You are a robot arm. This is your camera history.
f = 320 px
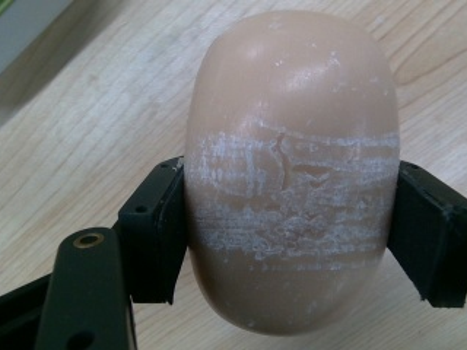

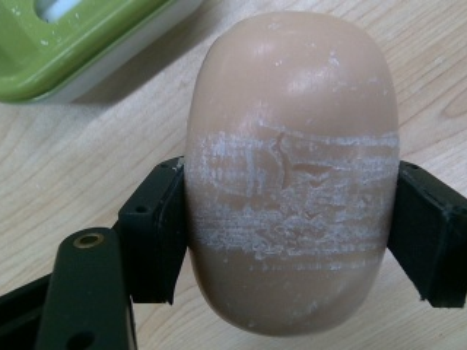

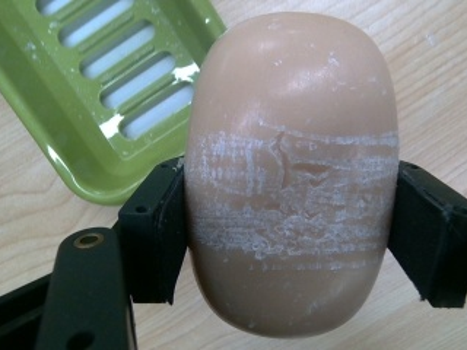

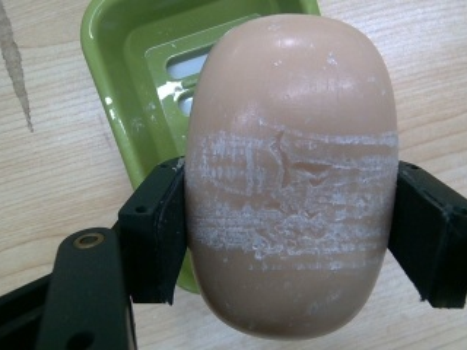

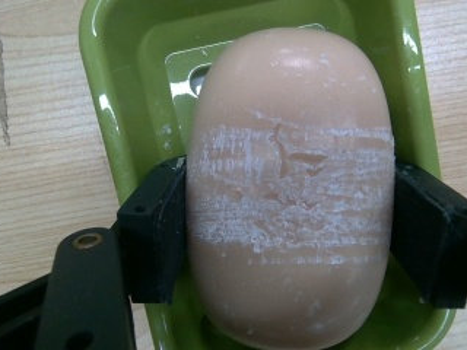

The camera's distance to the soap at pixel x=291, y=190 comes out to 7.1 centimetres.
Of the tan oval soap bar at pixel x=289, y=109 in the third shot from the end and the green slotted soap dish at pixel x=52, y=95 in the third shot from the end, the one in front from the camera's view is the tan oval soap bar.
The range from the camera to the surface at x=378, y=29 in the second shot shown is 12.4 centimetres.
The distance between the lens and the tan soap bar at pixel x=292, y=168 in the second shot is 6.8 centimetres.
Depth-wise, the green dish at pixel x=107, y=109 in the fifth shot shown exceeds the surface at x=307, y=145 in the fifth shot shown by 2.0 centimetres.
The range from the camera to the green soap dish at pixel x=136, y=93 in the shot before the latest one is 14.3 centimetres.
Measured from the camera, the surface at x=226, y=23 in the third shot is 16.3 centimetres away.
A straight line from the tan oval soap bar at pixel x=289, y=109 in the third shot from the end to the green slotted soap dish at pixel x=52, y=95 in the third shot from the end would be 13.2 centimetres long.
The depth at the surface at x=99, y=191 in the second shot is 14.5 centimetres.
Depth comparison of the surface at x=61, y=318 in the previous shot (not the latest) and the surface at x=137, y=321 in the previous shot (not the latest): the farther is the surface at x=137, y=321 in the previous shot (not the latest).
